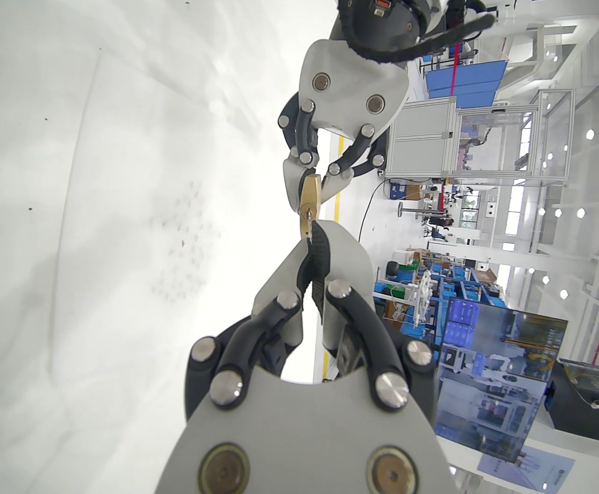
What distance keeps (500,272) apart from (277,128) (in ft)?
23.350

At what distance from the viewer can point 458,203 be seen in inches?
224.95

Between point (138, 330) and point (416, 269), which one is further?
point (416, 269)

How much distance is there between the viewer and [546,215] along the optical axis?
457.3 cm

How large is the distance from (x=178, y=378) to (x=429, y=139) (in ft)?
10.351

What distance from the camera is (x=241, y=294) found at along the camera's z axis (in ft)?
1.177

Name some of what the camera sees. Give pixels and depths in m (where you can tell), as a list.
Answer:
- white table (117, 233): 0.213 m
- brass lock (310, 196)

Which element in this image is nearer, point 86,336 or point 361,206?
point 86,336

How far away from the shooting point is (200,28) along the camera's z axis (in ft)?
0.814

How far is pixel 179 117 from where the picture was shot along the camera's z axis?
24.7 centimetres

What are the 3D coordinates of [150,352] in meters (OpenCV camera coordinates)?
(-0.180, 0.138, 0.251)

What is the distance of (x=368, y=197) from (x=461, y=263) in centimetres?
461.1

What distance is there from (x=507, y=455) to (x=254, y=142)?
355.7cm

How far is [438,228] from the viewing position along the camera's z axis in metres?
6.197

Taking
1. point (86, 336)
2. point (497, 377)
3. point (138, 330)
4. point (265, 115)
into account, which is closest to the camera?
point (86, 336)

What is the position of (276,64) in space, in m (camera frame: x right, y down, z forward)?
(-0.043, -0.282, 0.355)

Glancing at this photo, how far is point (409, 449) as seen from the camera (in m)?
0.046

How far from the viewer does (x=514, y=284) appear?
5182 mm
